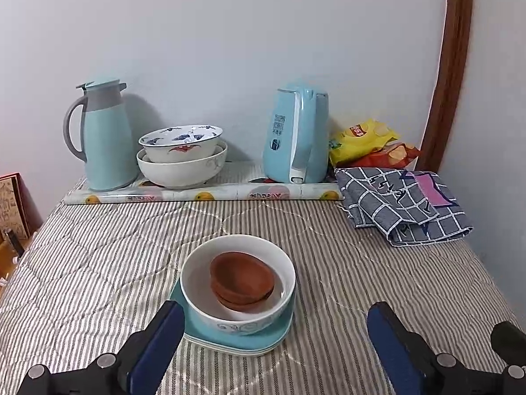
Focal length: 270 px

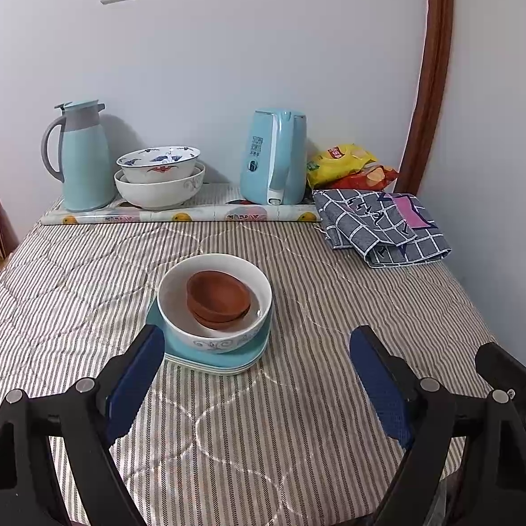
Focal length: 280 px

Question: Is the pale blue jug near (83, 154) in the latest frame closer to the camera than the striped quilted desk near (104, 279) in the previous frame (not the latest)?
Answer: no

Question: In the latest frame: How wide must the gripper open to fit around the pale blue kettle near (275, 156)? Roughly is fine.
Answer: roughly 5 inches

